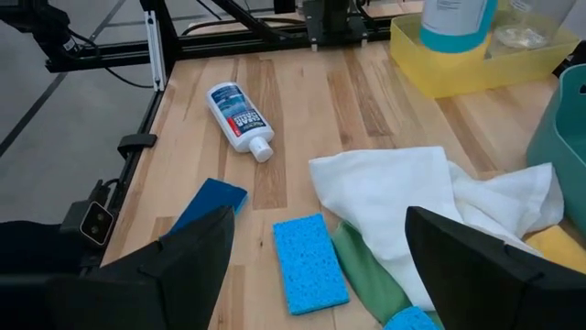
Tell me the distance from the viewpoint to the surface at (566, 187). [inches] About 13.4 inches.
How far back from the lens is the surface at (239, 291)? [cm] About 32.8 centimeters.
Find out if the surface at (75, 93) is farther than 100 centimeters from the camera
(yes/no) Yes.
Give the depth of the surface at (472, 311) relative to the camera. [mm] About 73 millimeters.
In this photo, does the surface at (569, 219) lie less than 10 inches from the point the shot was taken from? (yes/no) No.
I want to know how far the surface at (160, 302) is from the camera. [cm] About 6.0 centimeters.
